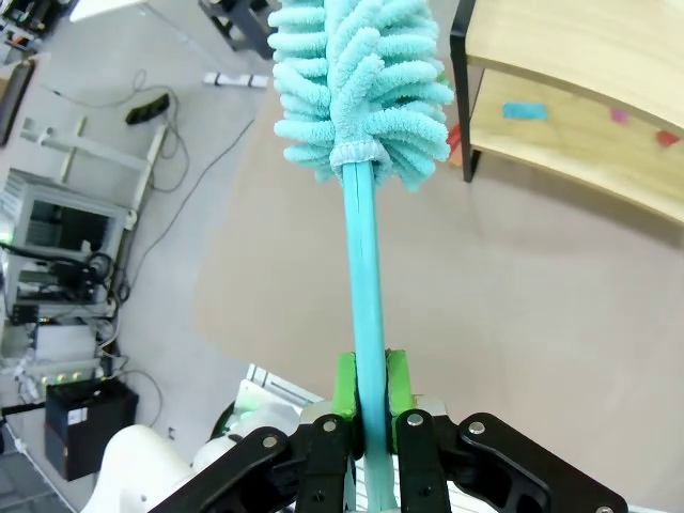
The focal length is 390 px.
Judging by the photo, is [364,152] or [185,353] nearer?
[364,152]

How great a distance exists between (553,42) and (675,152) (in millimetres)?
265

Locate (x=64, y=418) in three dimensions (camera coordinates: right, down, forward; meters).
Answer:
(-1.324, 0.722, 1.361)

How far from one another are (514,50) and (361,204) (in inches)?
7.63

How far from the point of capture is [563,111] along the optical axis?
0.37m

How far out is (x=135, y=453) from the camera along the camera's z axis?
1.378 ft

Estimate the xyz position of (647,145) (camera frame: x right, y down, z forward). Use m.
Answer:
(0.339, -0.134, 0.332)

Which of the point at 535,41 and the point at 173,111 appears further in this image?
the point at 173,111

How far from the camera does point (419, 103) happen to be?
0.387ft

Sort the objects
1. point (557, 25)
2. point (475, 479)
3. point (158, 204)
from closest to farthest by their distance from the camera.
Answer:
point (475, 479)
point (557, 25)
point (158, 204)

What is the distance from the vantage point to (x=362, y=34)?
0.332 feet

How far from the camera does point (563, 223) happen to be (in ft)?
1.66

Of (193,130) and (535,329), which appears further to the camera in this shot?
(193,130)

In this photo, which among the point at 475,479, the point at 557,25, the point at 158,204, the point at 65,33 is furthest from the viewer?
the point at 65,33

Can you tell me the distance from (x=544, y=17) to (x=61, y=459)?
2.30 m

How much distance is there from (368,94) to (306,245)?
0.52 meters

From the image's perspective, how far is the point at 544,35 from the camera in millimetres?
211

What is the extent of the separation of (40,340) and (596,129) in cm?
227.1

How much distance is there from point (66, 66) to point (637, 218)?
154.27 inches

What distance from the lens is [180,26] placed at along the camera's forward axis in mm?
1968

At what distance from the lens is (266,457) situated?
9.3 centimetres

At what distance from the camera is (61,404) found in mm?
1379

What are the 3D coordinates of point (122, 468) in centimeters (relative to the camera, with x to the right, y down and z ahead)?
(-30.0, 27.2, 40.2)
